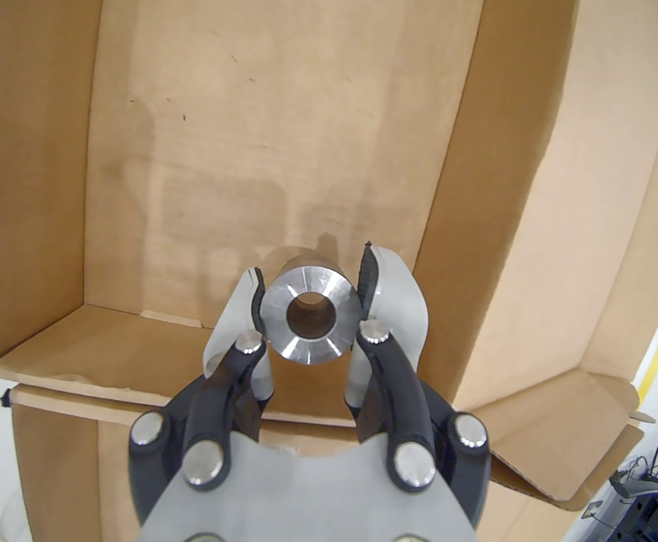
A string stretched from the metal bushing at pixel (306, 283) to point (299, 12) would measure 6 inches.
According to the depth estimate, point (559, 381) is 8 inches from the camera.
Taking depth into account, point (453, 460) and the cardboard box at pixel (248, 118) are 7 inches apart.
